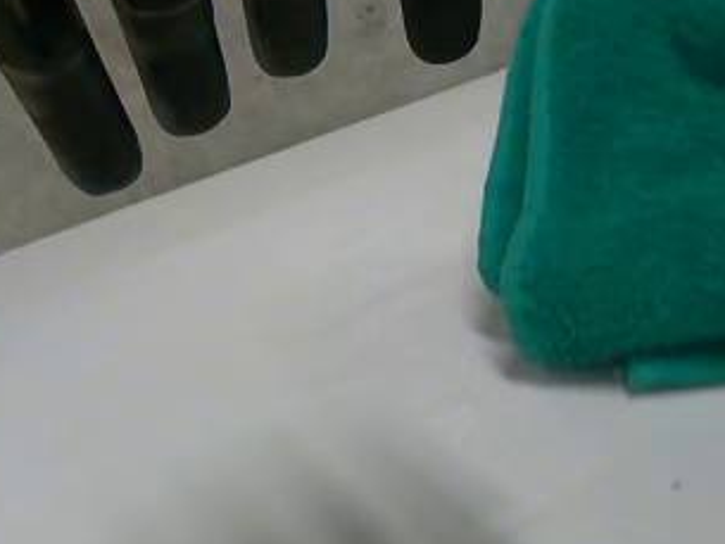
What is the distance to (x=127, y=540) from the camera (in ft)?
0.88

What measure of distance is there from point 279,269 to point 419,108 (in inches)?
13.20

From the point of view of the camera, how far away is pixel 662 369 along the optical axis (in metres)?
0.26

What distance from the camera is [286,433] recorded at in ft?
0.99

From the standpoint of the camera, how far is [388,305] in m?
0.38

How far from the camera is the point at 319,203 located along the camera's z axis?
556 millimetres

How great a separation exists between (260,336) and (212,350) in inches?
0.80

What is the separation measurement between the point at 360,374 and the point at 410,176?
243 millimetres

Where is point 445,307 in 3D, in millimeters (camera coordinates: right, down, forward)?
(32, 14, 358)

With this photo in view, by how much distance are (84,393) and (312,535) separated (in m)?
0.17

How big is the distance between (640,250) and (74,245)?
1.547 feet

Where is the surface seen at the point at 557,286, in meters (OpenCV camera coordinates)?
(0.056, 0.004, 0.267)

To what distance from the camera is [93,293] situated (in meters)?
0.52

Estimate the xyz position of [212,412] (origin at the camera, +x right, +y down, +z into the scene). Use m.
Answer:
(-0.052, 0.050, 0.332)

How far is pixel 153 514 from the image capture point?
0.28m

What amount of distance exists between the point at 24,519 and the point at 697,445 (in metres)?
0.21

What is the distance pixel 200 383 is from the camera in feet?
1.17

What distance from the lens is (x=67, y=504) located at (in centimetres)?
29.9

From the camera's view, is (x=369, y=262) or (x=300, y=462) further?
(x=369, y=262)
